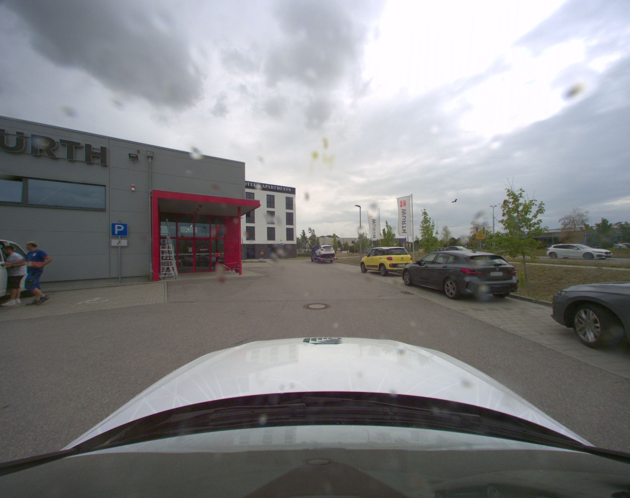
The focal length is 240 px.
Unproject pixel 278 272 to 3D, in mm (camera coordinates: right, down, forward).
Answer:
(-2392, 1526, 15608)

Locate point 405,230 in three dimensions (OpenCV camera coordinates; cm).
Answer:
(897, -182, 2316)

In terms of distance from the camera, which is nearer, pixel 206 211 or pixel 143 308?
pixel 143 308

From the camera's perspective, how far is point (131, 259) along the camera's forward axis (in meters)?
11.5

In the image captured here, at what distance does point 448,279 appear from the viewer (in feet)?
23.5

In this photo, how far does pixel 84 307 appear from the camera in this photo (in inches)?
262

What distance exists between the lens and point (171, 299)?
290 inches

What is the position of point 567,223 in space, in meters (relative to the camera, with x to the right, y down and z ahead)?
(36.38, -3.54, 33.38)

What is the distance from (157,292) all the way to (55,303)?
2521mm

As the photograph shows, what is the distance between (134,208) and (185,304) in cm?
777

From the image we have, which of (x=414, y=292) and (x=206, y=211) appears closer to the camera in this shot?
(x=414, y=292)

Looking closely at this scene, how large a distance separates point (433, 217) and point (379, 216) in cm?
1052

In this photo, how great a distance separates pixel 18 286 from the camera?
7192 mm

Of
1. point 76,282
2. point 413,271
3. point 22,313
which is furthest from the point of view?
point 76,282

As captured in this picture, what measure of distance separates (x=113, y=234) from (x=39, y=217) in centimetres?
238

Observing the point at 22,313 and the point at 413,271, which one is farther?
the point at 413,271

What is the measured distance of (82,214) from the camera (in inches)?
418

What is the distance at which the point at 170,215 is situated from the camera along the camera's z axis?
1649 cm

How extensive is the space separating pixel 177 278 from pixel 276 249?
114ft

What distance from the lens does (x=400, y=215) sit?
77.5 feet

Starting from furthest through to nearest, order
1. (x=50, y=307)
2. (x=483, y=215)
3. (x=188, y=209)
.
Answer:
(x=483, y=215) > (x=188, y=209) > (x=50, y=307)

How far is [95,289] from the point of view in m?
9.76

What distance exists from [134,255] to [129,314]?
727cm
